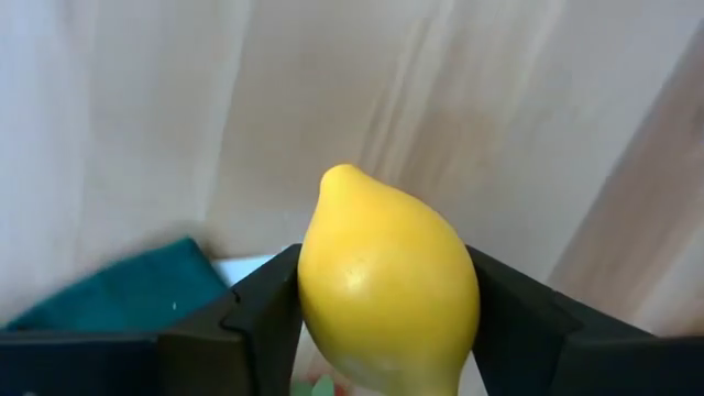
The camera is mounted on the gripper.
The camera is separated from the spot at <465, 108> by 12 centimetres.
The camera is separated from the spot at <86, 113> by 12 centimetres.
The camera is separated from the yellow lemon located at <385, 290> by 7 centimetres.
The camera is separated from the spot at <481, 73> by 12 centimetres.
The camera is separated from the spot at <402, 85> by 12 centimetres.
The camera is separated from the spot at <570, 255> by 14 centimetres.
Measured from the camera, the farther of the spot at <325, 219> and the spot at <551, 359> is the spot at <325, 219>.
